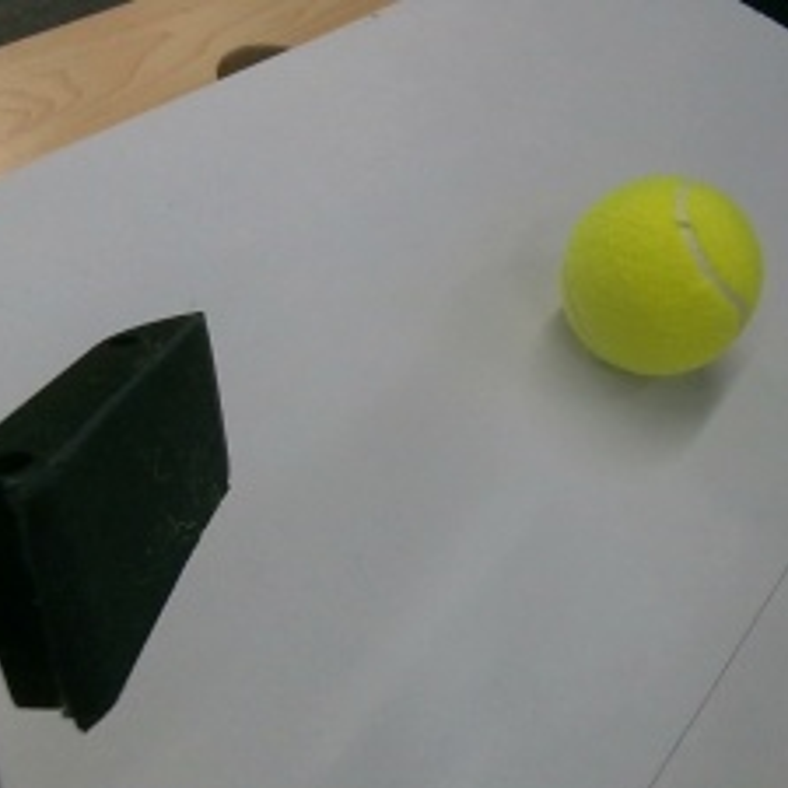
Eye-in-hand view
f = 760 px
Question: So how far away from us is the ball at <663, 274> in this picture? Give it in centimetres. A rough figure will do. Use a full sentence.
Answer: The range from the camera to the ball at <663, 274> is 23 cm.

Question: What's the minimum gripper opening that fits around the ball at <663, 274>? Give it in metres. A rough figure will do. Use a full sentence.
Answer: The real-world width of the ball at <663, 274> is close to 0.06 m.

